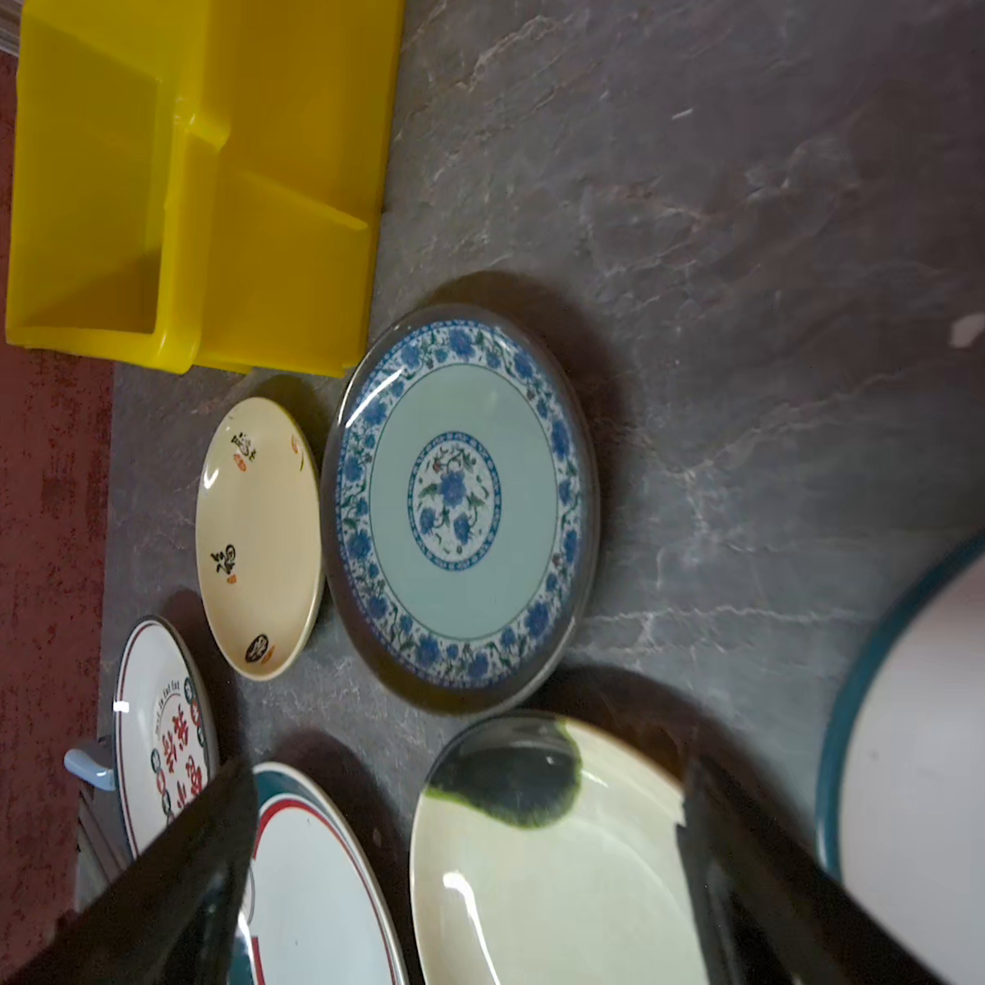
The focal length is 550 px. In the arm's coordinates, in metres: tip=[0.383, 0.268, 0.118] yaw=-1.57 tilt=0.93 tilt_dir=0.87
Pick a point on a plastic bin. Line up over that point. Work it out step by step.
Plastic bin: at (200, 114)
Spot straight below the gripper: (698, 677)
Gap right in the picture: about -0.120 m
Gap up in the picture: about 0.175 m
Picture right, in the arm's axes = (cos(yaw), sin(yaw)) = (cos(-1.57), sin(-1.57)) = (0.001, -1.000)
Picture up, in the arm's axes = (-sin(yaw), cos(yaw)) = (1.000, 0.001)
Move = gap right * picture right + gap up * picture up = -0.120 * (0.001, -1.000) + 0.175 * (1.000, 0.001) = (0.175, 0.120) m
New position = tip + move = (0.383, 0.268) + (0.175, 0.120) = (0.558, 0.388) m
Distance to move = sqrt(0.175^2 + 0.120^2) = 0.212 m
Lined up already (within 0.02 m)? 0.212 >= 0.02, so no
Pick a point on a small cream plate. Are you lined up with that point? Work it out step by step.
Small cream plate: at (260, 548)
Spot straight below the gripper: (698, 677)
Gap right in the picture: about -0.264 m
Gap up in the picture: about 0.029 m
Picture right, in the arm's axes = (cos(yaw), sin(yaw)) = (cos(-1.57), sin(-1.57)) = (0.001, -1.000)
Picture up, in the arm's axes = (-sin(yaw), cos(yaw)) = (1.000, 0.001)
Move = gap right * picture right + gap up * picture up = -0.264 * (0.001, -1.000) + 0.029 * (1.000, 0.001) = (0.029, 0.264) m
New position = tip + move = (0.383, 0.268) + (0.029, 0.264) = (0.412, 0.532) m
Distance to move = sqrt(0.029^2 + 0.264^2) = 0.266 m
Lined up (within 0.02 m)? 0.266 >= 0.02, so no
